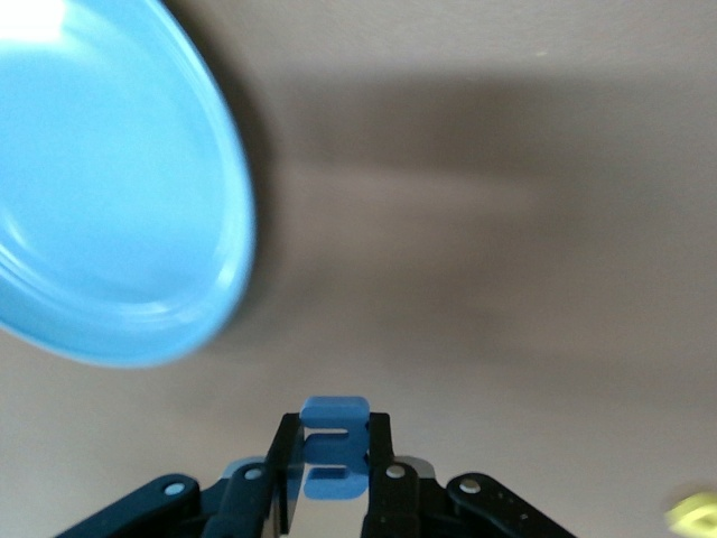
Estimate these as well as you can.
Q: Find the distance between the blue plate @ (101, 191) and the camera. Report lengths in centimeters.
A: around 20.2 centimeters
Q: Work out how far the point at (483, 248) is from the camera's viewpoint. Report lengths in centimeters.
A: around 18.5 centimeters
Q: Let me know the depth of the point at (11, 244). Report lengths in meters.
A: around 0.226 meters
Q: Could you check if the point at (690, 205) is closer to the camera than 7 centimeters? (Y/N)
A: N
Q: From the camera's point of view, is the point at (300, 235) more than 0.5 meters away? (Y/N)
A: N
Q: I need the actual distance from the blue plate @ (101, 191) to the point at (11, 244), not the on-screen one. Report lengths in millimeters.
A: around 70 millimeters
